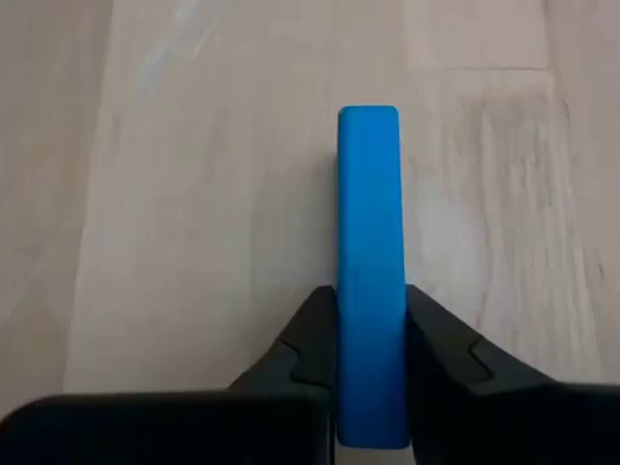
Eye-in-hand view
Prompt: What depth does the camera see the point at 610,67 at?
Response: 12.5 centimeters.

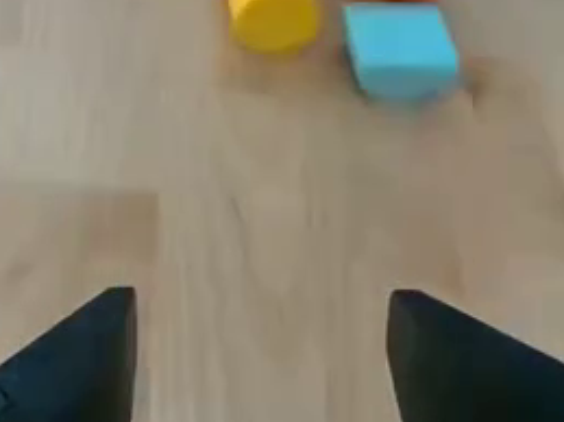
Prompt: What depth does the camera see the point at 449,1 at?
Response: 29.1 centimeters.

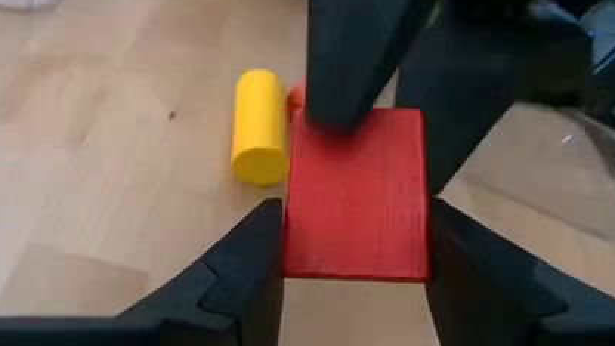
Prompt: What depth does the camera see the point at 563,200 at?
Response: 37.7 centimeters.

